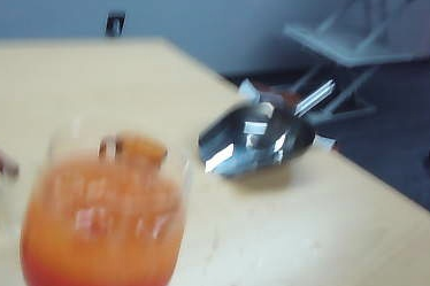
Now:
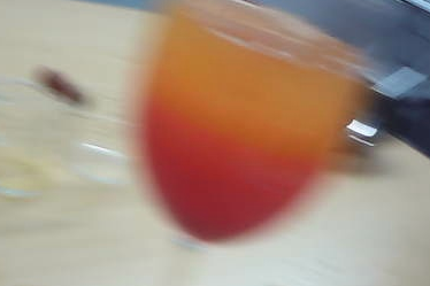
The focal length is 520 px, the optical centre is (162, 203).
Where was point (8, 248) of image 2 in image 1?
out of view
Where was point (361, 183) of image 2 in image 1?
[275, 198]
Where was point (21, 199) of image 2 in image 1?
out of view
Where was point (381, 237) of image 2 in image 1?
[286, 252]
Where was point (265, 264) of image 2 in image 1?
out of view
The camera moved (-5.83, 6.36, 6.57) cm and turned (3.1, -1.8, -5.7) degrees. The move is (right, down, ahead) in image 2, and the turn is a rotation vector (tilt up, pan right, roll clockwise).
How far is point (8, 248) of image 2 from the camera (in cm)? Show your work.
In image 1: out of view, so can't triangulate
Depth ~ 31.0 cm
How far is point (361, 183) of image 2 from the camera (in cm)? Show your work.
In image 1: (275, 198)
Lens distortion: small
Corrected for the turn = (275, 198) rotated by (-3.1, 1.8, 5.7) degrees = (291, 238)
Parallax in x = 291 - 361 = -70 px
Pixels from centre = 291 - 162 = 129 px
Depth = (focal length * move right - pixels from centre * move ahead) / parallax = (520 * (-5.83) - 129 * 6.57) / (-70) = (-3031.6 - 847.53) / (-70) = -3879.13 / (-70) = 55.4 cm
